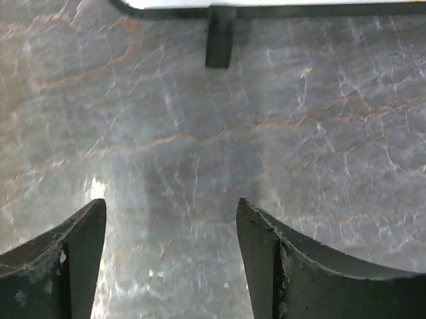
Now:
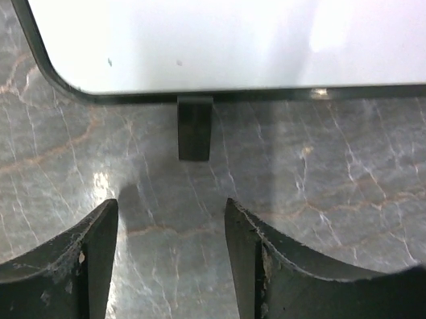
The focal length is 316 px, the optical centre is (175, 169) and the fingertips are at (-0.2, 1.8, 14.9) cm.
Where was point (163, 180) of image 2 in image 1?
[188, 94]
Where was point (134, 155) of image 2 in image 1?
[164, 73]
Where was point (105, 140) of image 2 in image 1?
[141, 60]
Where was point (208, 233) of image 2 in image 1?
[224, 140]
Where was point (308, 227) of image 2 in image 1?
[307, 136]
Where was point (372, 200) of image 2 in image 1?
[359, 113]
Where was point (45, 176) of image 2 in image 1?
[87, 91]
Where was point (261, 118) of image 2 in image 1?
[270, 43]
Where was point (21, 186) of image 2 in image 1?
[66, 99]
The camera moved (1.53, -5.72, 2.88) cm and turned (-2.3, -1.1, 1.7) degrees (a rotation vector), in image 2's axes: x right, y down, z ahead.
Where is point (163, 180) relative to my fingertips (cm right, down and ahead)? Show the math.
Same point in image 1: (188, 94)
Lens distortion: small
With the camera's turn undone = (188, 94) rotated by (2.3, 1.1, -1.7) degrees = (192, 80)
Disparity in y = 80 - 180 = -100 px
Pixels from centre = 80 - 169 = -89 px
Depth = (focal length · move down - pixels from centre · move ahead) / disparity = (316 · (-5.72) - (-89) · 2.88) / (-100) = (-1807.52 - (-256.32)) / (-100) = -1551.2 / (-100) = 15.5 cm
Right of the camera = (x - centre x) · depth / focal length = (163 - 175) · 15.5 / 316 = -0.6 cm
Down from the camera = (y - centre y) · depth / focal length = (180 - 169) · 15.5 / 316 = 0.5 cm
Offset = (right, down, depth) - fingertips = (-0.6, 0.5, 15.5) - (-0.2, 1.8, 14.9) = (-0.4, -1.3, 0.6) cm
Between the fingers? maybe
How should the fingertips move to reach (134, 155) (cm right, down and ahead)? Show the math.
Same point in image 1: (164, 73)
Lens distortion: small
With the camera's turn undone = (164, 73) rotated by (2.3, 1.1, -1.7) degrees = (167, 59)
Disparity in y = 59 - 155 = -96 px
Pixels from centre = 59 - 169 = -110 px
Depth = (focal length · move down - pixels from centre · move ahead) / disparity = (316 · (-5.72) - (-110) · 2.88) / (-96) = (-1807.52 - (-316.8)) / (-96) = -1490.72 / (-96) = 15.5 cm
Right of the camera = (x - centre x) · depth / focal length = (134 - 175) · 15.5 / 316 = -2.0 cm
Down from the camera = (y - centre y) · depth / focal length = (155 - 169) · 15.5 / 316 = -0.7 cm
Offset = (right, down, depth) - fingertips = (-2.0, -0.7, 15.5) - (-0.2, 1.8, 14.9) = (-1.8, -2.5, 0.6) cm
Between the fingers? no
